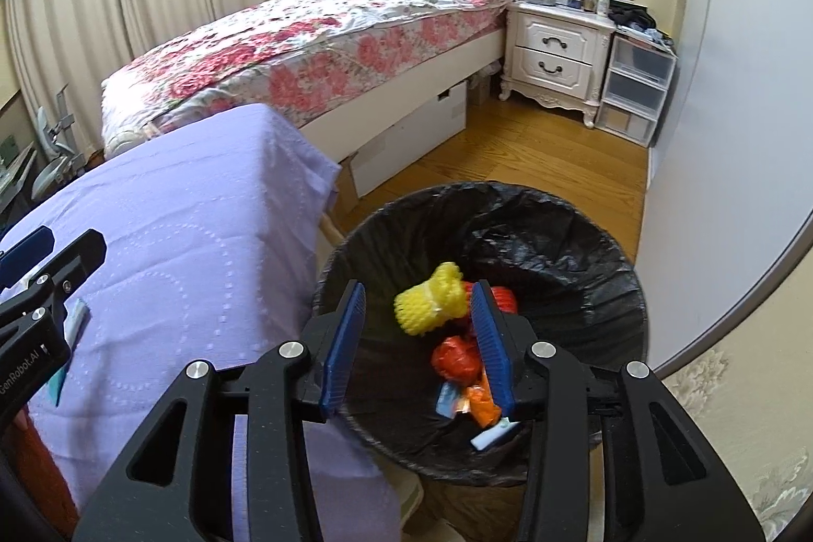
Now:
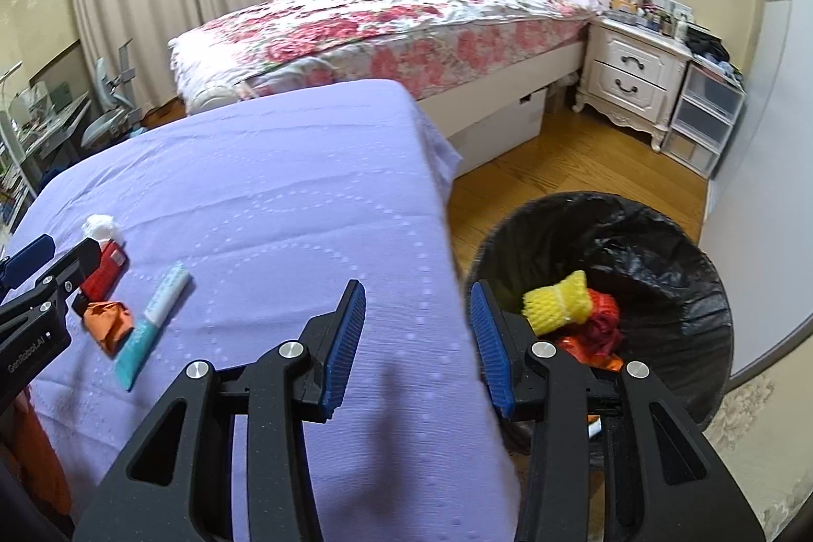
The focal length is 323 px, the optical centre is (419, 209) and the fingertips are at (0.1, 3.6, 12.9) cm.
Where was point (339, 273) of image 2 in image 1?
[173, 294]
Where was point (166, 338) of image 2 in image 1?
[74, 360]
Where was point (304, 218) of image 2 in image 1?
[159, 249]
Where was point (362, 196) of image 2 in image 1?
[198, 224]
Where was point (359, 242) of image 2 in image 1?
[189, 266]
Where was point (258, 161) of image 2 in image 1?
[139, 202]
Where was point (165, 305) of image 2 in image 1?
[72, 334]
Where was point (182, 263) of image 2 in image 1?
[80, 298]
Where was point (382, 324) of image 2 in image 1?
[193, 337]
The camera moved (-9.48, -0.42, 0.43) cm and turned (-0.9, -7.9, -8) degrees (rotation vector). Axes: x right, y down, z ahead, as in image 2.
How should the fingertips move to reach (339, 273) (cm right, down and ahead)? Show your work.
Same point in image 1: (173, 294)
Lens distortion: too large to triangulate
Depth ≈ 17.0 cm
Right of the camera ≈ -4.4 cm
Down from the camera ≈ 3.5 cm
Offset = (right, down, depth) − fingertips = (-4.4, 3.5, 17.0) − (0.1, 3.6, 12.9) = (-4.5, -0.1, 4.1) cm
Between the fingers? no
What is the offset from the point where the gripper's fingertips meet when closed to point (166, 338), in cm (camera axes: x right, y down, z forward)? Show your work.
Same point in image 1: (74, 360)
Lens distortion: too large to triangulate
Depth ≈ 13.7 cm
Right of the camera ≈ -15.2 cm
Down from the camera ≈ 7.8 cm
Offset = (right, down, depth) − fingertips = (-15.2, 7.8, 13.7) − (0.1, 3.6, 12.9) = (-15.3, 4.2, 0.8) cm
Between the fingers? no
